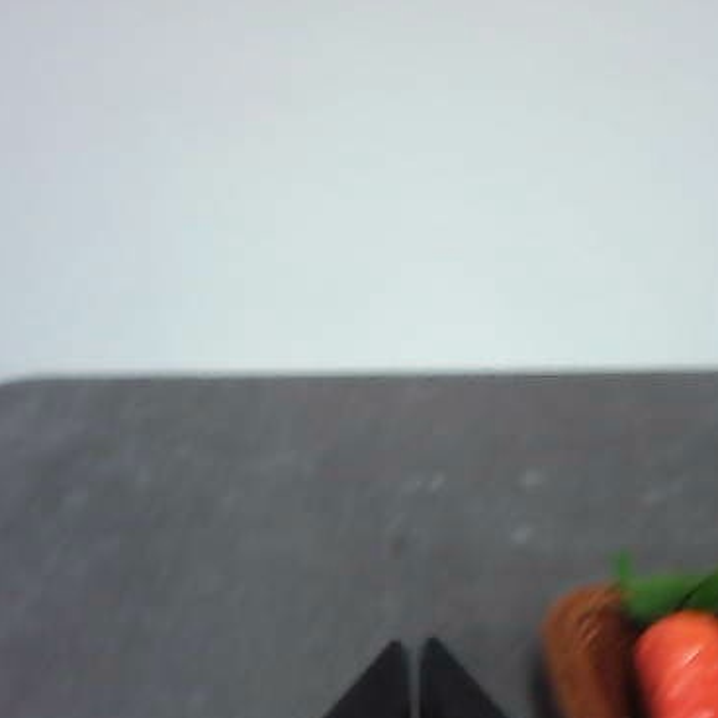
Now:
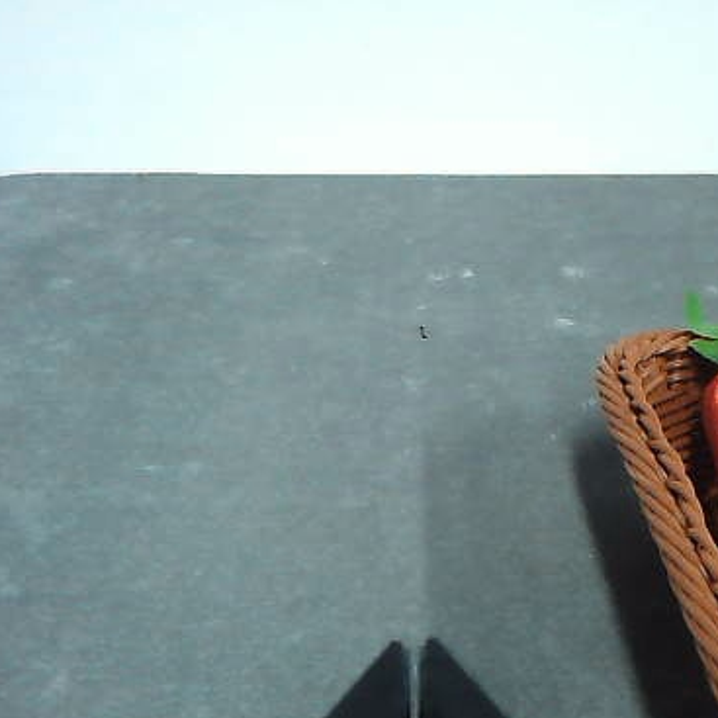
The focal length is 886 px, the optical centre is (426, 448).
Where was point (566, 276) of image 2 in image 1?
[525, 483]
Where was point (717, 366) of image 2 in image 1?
[642, 624]
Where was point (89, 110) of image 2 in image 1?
[99, 322]
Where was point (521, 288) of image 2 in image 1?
[486, 497]
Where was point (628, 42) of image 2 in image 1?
[577, 263]
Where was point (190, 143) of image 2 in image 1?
[190, 349]
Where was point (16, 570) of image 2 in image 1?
out of view
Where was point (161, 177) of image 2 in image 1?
[162, 377]
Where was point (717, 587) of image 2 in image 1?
out of view
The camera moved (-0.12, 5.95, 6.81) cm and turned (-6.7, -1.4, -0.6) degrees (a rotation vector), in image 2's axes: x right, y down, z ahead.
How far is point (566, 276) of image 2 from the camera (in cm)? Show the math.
Match in image 1: (525, 483)
Lens distortion: small
With the camera's turn undone = (525, 483) rotated by (6.7, 1.4, 0.6) degrees = (547, 380)
Parallax in y = 380 - 276 = 104 px
Pixels from centre = 380 - 448 = -68 px
Depth = (focal length * move down - pixels from centre * move ahead) / parallax = (886 * 5.95 - (-68) * 6.81) / 104 = (5271.7 - (-463.08)) / 104 = 5734.78 / 104 = 55.1 cm
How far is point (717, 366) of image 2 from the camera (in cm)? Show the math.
Match in image 1: (642, 624)
Lens distortion: small
With the camera's turn undone = (642, 624) rotated by (6.7, 1.4, 0.6) degrees = (660, 521)
Parallax in y = 521 - 366 = 155 px
Pixels from centre = 521 - 448 = 73 px
Depth = (focal length * move down - pixels from centre * move ahead) / parallax = (886 * 5.95 - 73 * 6.81) / 155 = (5271.7 - 497.13) / 155 = 4774.57 / 155 = 30.8 cm
